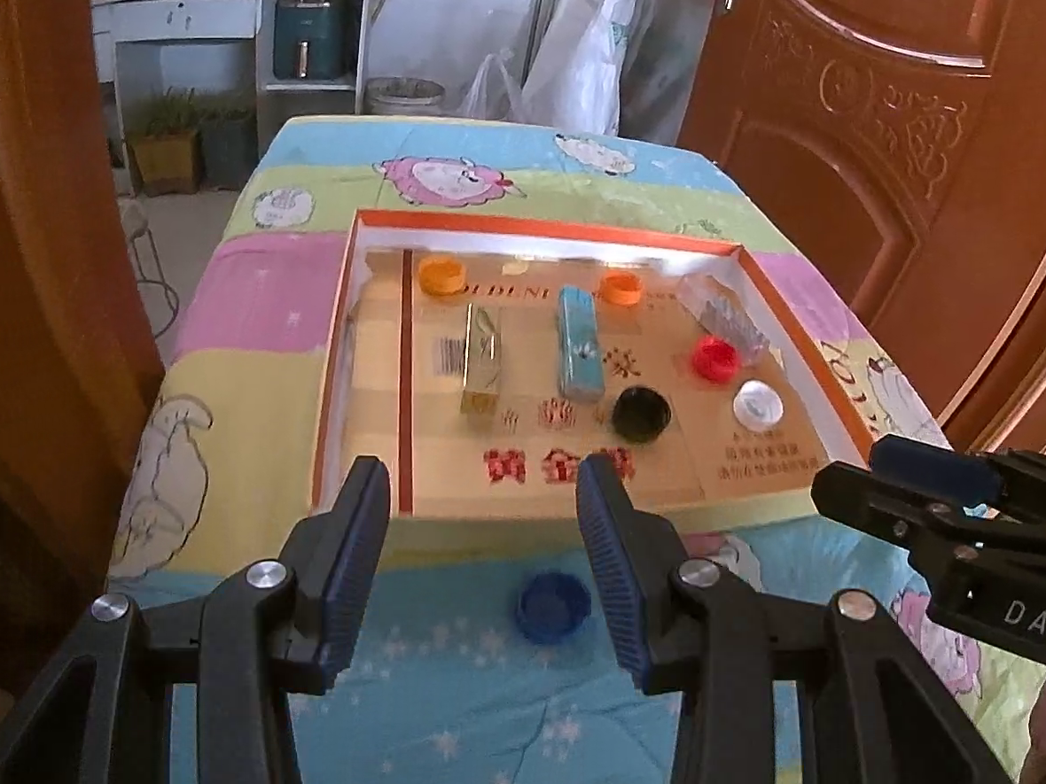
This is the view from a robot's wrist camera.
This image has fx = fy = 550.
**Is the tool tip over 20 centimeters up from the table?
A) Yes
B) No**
B) No

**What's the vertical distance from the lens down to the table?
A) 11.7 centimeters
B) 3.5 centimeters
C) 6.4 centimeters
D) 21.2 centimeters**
D) 21.2 centimeters

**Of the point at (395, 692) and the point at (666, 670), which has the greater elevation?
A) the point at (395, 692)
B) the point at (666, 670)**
B) the point at (666, 670)

